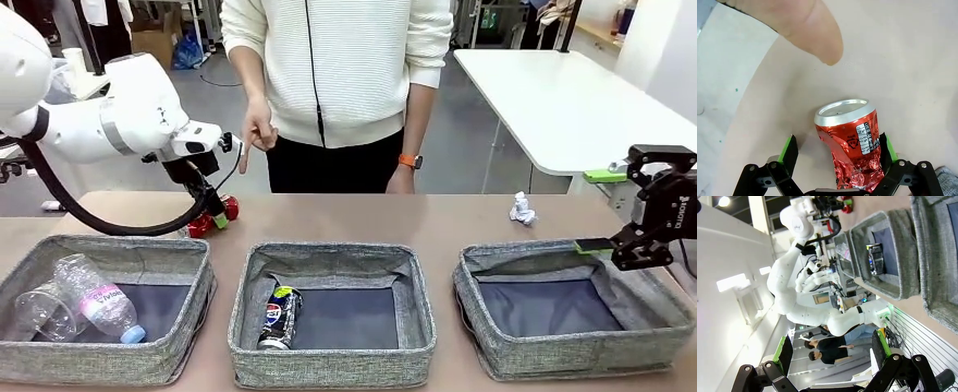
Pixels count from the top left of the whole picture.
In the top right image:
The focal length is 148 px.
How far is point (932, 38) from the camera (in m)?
0.135
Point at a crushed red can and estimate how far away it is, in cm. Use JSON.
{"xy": [850, 143], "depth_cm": 9.7}
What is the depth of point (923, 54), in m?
0.138
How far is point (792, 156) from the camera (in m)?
0.122
